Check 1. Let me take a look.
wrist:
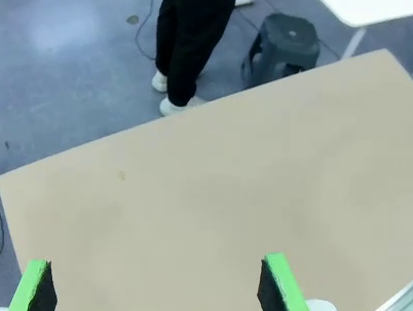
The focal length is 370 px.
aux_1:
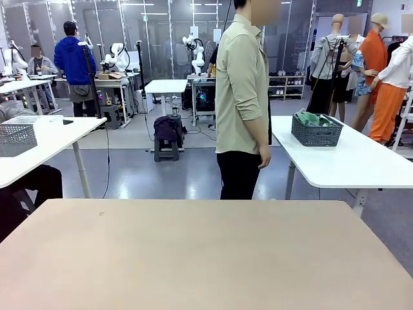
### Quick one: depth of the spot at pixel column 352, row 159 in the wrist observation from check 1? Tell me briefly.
870mm or so.

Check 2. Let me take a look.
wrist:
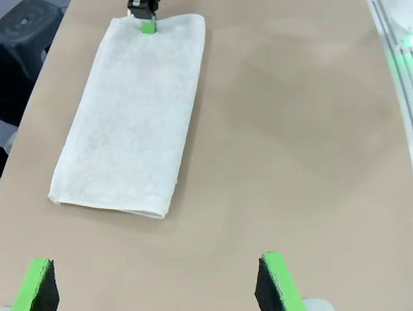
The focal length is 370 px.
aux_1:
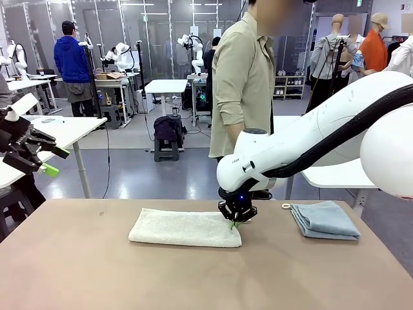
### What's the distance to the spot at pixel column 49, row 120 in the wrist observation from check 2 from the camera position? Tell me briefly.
Somewhere near 535mm.

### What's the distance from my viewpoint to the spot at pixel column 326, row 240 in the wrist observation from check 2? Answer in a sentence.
That's 444mm.

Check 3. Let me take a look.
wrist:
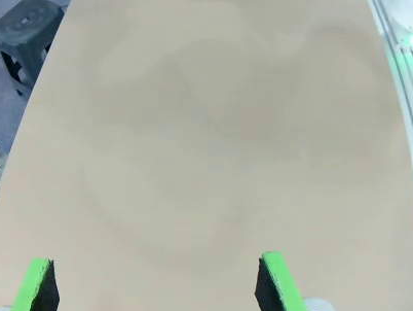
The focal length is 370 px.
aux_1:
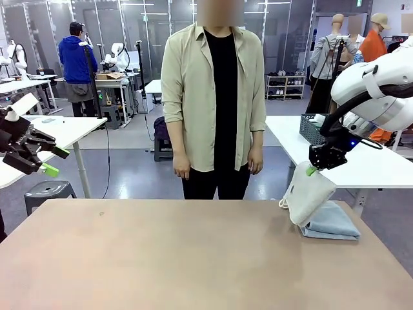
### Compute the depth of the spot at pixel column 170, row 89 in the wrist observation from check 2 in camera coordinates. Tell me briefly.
About 552mm from the camera.

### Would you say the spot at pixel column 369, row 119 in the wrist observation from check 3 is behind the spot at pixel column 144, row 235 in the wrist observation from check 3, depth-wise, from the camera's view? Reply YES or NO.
YES

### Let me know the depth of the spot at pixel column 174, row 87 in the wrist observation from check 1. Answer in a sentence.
It's 1732mm away.

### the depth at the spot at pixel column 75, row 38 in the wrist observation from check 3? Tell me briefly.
Roughly 621mm from the viewpoint.

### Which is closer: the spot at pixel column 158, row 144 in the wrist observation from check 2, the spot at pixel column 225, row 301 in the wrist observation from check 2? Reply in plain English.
the spot at pixel column 225, row 301 in the wrist observation from check 2

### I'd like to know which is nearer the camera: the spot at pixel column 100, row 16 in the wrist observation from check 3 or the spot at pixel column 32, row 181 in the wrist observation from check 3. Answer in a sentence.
That's the spot at pixel column 32, row 181 in the wrist observation from check 3.

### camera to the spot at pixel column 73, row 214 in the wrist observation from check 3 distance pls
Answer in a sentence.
It's 462mm away.

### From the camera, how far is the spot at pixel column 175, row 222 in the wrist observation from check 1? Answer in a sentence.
The spot at pixel column 175, row 222 in the wrist observation from check 1 sits about 730mm away.

